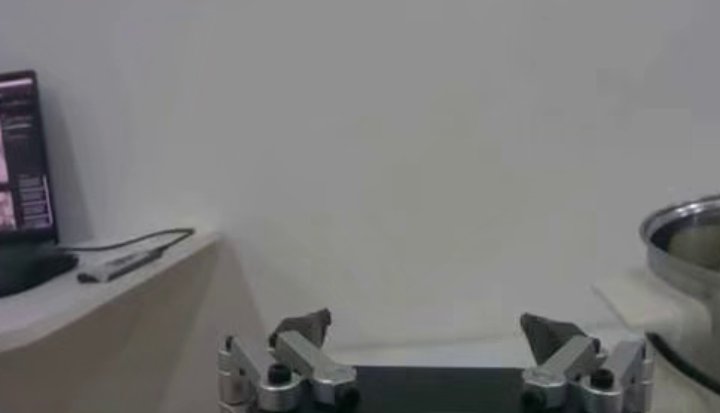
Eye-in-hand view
Q: I need to know: is pixel (x=677, y=305) over 60 centimeters from the camera? True or false?
A: False.
Q: What's the distance from my viewpoint to pixel (x=155, y=291) (cm)?
A: 78.2 centimeters.
Q: Estimate the distance from the camera to pixel (x=354, y=345). Report lengths in cm.
A: 73.4 centimeters.
Q: what is distance of pixel (x=606, y=226) to the camera
Report lengths in cm.
A: 64.0 centimeters.
Q: Could you estimate how far pixel (x=426, y=66) is from the camera (cm)?
A: 65.5 centimeters.
Q: Give the depth of pixel (x=699, y=153) relative to the camera. Report lengths in cm.
A: 60.3 centimeters.
